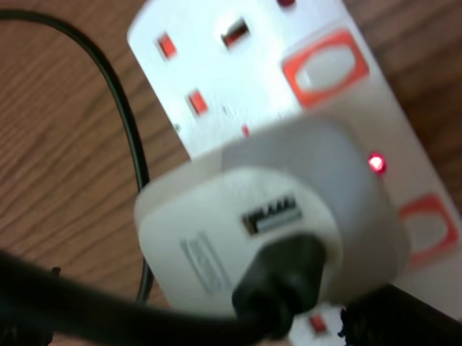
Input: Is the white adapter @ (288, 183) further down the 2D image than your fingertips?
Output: No.
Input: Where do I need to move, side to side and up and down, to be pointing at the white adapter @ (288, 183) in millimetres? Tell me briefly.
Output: 18 millimeters right and 41 millimeters up, then it's aligned.
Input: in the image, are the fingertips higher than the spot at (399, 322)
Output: Yes.
